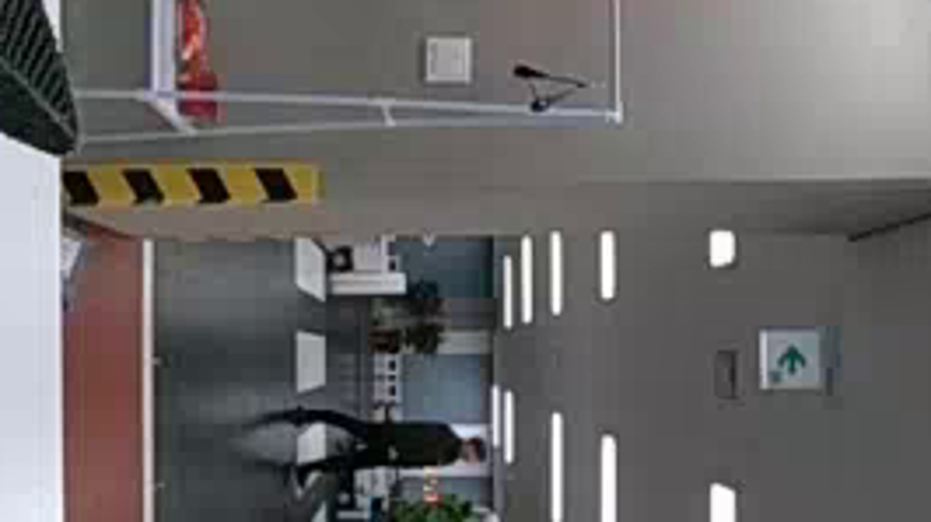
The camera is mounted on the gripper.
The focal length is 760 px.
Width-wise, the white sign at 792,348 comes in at 0.25 m.
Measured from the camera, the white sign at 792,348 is 2.91 m away.
